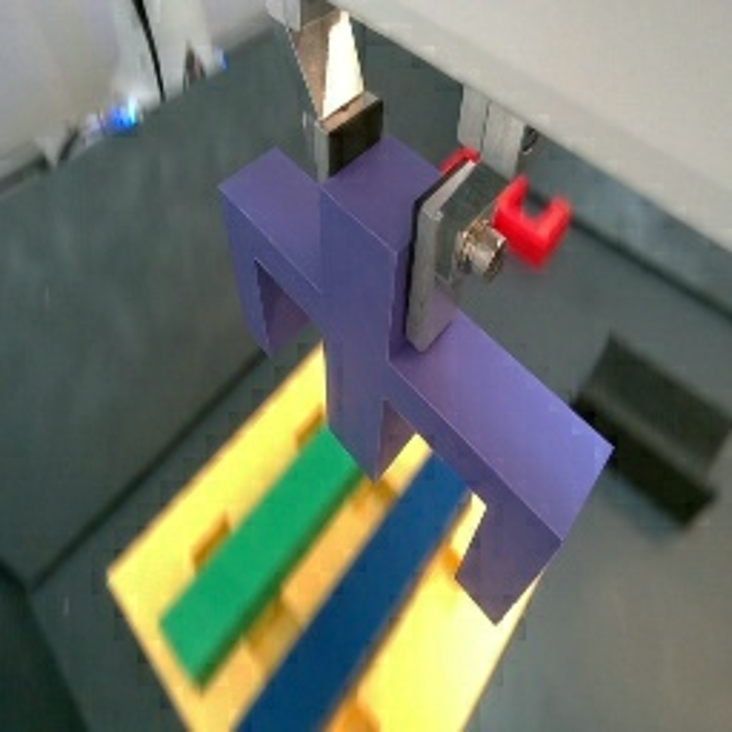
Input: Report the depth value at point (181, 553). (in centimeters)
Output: 32.8cm
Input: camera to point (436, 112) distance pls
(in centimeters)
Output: 61.9cm
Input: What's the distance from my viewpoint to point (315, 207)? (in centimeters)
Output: 18.0cm
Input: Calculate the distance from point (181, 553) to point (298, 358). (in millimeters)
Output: 202mm
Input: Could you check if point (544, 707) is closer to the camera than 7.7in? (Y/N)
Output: N
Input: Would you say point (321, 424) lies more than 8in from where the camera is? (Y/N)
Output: Y
